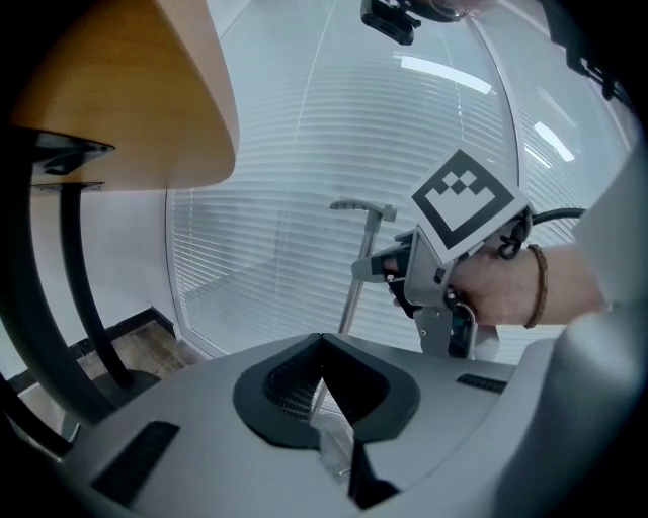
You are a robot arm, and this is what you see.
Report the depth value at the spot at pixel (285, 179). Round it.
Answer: 32 cm
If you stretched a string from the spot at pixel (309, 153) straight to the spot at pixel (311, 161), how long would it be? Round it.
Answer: 2 cm
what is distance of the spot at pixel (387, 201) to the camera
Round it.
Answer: 28 cm
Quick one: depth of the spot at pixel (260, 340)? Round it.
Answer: 45 cm
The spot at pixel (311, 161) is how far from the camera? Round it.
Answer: 30 cm
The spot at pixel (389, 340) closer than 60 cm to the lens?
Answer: yes
